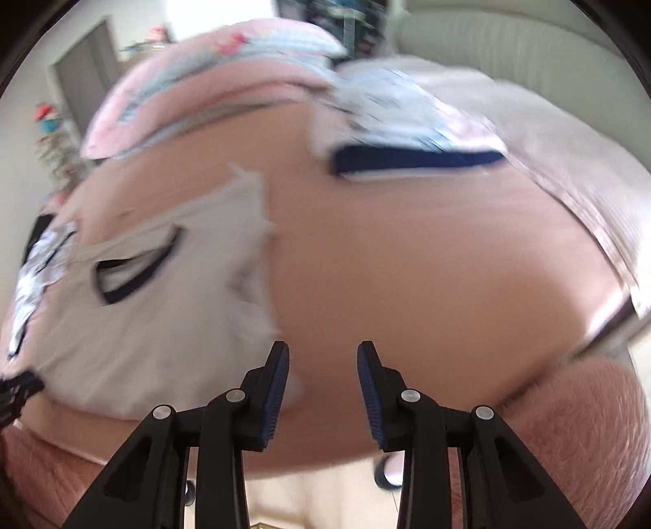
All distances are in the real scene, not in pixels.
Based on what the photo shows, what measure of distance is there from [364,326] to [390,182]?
170 millimetres

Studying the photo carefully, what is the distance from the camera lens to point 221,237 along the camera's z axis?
0.802ft

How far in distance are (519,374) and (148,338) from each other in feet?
0.977

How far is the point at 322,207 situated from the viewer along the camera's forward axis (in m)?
0.243

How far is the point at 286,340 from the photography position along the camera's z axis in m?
0.167

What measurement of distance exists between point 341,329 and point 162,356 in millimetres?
149

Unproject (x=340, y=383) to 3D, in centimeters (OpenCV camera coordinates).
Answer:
(0.9, 6.2, 14.5)

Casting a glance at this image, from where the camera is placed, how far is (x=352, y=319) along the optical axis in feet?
0.555

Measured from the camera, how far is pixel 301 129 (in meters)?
0.393

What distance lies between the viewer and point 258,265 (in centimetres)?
21.2

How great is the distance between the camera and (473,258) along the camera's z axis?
0.180 m

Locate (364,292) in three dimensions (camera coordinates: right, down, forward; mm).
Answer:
(28, 8, 180)

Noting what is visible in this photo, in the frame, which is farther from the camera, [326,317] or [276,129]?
[276,129]

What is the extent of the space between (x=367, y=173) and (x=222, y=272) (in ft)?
0.618

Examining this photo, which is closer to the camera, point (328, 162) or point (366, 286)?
point (366, 286)

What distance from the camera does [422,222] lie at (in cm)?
21.1

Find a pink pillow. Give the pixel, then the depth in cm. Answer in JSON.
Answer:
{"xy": [212, 81], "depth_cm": 48.8}

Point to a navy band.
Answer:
[407, 158]

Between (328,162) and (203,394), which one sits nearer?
(203,394)
